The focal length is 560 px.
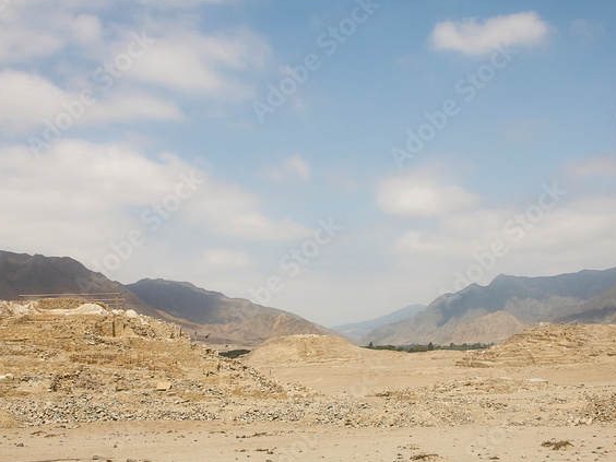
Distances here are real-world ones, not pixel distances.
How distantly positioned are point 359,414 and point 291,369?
1395 inches

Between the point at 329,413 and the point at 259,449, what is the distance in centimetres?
628

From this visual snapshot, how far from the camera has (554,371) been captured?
37.6 m

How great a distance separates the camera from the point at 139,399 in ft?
68.6

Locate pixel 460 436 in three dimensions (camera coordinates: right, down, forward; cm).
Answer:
(418, 566, 1458)

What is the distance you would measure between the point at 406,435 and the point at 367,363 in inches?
1707

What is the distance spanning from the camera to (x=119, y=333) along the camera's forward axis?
28.8 meters

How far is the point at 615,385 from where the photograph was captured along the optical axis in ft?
91.4

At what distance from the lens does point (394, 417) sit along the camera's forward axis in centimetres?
1790

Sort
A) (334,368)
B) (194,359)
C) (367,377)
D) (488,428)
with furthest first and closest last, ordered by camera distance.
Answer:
(334,368)
(367,377)
(194,359)
(488,428)

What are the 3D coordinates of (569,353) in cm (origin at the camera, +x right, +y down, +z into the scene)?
(2277, 1069, 4566)

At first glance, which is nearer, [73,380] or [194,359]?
[73,380]

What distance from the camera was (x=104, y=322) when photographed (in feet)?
95.6

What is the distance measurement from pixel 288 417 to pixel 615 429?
403 inches

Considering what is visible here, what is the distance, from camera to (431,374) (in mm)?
41288

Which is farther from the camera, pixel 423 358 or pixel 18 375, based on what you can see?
pixel 423 358

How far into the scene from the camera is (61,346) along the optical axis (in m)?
25.8

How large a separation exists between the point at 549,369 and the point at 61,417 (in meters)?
33.5

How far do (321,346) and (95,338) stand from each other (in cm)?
4276

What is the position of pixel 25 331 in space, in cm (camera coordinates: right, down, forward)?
(-1242, 463, 2655)

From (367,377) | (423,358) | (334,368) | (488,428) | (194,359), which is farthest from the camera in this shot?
(423,358)

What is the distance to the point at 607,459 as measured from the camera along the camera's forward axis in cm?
1041

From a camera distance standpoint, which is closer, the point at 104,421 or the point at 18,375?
the point at 104,421
